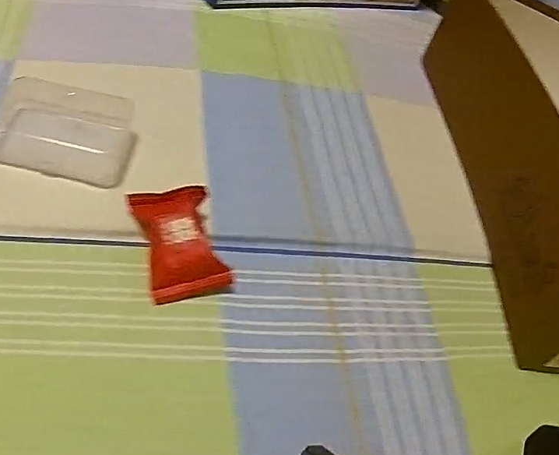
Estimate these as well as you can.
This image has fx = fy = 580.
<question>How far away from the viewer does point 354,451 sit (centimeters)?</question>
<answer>approximately 29.8 centimeters</answer>
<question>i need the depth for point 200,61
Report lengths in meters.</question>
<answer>approximately 0.467 meters</answer>
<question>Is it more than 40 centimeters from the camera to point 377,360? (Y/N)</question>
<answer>N</answer>
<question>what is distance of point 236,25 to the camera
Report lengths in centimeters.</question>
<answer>approximately 51.9 centimeters</answer>
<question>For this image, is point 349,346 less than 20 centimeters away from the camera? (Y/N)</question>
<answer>N</answer>
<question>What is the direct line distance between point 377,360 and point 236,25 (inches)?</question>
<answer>approximately 13.1 inches</answer>
